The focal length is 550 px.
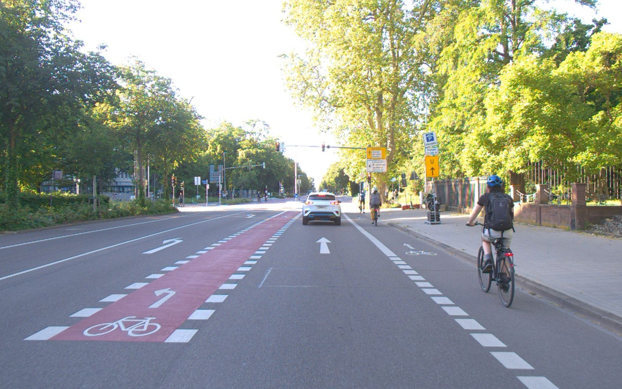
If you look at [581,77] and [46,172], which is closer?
[581,77]

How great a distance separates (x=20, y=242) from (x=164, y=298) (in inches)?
496

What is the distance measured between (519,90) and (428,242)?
9919 millimetres

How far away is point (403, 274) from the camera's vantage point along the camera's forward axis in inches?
398

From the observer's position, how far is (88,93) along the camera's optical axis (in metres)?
24.6

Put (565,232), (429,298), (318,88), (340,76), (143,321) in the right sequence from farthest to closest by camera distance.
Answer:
(318,88) → (340,76) → (565,232) → (429,298) → (143,321)

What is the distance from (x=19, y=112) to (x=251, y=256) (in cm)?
1645

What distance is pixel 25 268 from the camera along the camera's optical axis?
434 inches

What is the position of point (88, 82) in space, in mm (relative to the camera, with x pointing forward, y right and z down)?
(22726, -9240, -4412)

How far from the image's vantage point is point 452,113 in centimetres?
3075

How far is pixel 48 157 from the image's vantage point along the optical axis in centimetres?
3909

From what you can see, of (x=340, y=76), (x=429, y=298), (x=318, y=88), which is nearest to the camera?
(x=429, y=298)

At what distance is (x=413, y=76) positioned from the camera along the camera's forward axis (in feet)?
156

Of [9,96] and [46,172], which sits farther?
[46,172]

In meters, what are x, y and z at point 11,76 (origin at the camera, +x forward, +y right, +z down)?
(22.64, -12.40, -4.65)

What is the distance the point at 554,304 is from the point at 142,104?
36.8 meters

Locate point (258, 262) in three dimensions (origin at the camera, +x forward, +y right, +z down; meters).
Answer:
(11.69, -1.12, 1.38)

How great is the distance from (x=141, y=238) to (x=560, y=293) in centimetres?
1372

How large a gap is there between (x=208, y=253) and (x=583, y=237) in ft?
32.8

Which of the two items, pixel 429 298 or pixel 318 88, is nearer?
pixel 429 298

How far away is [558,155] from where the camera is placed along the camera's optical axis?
23721 millimetres

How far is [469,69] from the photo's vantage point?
31.6 m

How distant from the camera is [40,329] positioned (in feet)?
19.9
